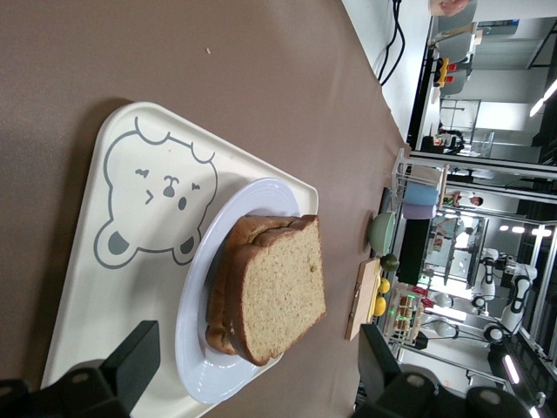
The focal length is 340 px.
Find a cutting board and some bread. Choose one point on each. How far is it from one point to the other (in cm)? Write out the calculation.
Cutting board: at (368, 282), depth: about 106.2 cm
Bread: at (273, 298), depth: about 29.8 cm
Gap across the image: about 31.7 cm
Depth gap = 106.2 - 29.8 = 76.4 cm
Distance = sqrt(gap across the image^2 + depth gap^2) = sqrt(31.7^2 + 76.4^2) = 82.7 cm
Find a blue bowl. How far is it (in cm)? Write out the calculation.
Location: (381, 228)
Edges: (377, 252), (384, 213)
Apparent size = sqrt((384 - 377)^2 + (252 - 213)^2) = 40 px
True size: about 11.7 cm
Depth = focal length * true size / apparent size = 340 * 11.7 / 40 = 99.4 cm
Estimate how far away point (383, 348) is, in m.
0.126
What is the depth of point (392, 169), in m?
1.178
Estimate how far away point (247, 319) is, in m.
0.270
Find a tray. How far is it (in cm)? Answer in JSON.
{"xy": [163, 174], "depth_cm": 24.9}
